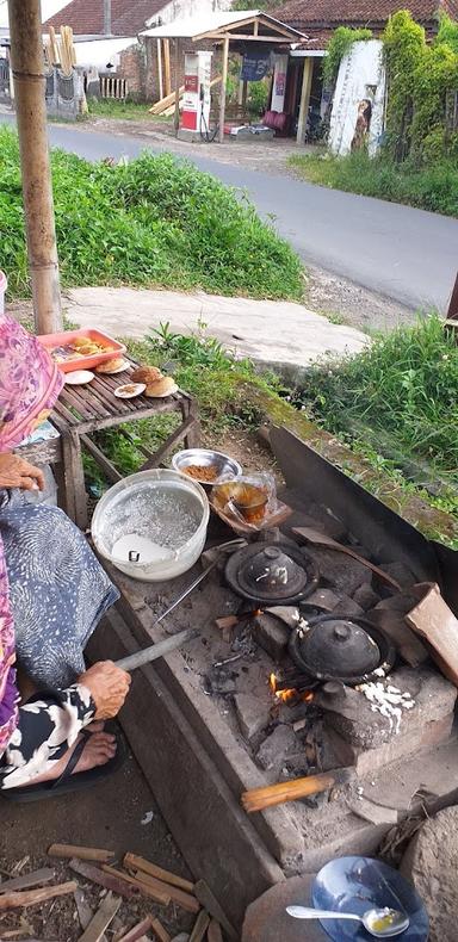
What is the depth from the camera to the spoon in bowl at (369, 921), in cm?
180.5
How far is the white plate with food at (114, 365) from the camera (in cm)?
352.7
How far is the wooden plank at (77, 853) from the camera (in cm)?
227.0
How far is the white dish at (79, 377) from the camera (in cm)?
339.8
